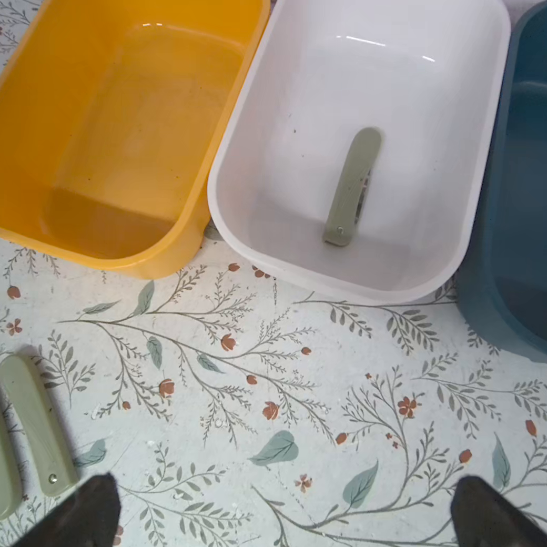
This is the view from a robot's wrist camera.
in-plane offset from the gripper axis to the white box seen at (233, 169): 3.8cm to the left / 5.2cm up
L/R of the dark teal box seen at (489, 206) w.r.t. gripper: Right
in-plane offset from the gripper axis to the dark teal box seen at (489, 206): 12.2cm to the right / 3.8cm up
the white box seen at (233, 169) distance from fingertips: 20.6cm
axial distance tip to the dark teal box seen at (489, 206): 15.3cm
